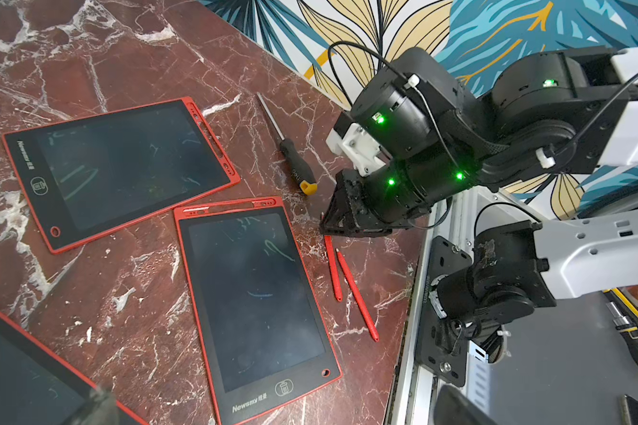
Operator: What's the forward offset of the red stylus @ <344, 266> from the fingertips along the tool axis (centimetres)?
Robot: Still 29.4 centimetres.
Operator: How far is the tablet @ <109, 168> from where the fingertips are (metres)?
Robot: I estimate 0.350 metres.
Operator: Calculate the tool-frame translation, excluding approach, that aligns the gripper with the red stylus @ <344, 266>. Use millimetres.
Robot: You'd move 93 millimetres to the right and 160 millimetres down.
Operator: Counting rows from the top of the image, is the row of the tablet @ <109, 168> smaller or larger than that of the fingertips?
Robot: The row number is smaller for the tablet @ <109, 168>.
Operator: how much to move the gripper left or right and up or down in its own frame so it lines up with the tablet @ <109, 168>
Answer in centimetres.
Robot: Aligning the claw with the tablet @ <109, 168> in the gripper frame takes 19.1 centimetres to the left and 3.1 centimetres down.
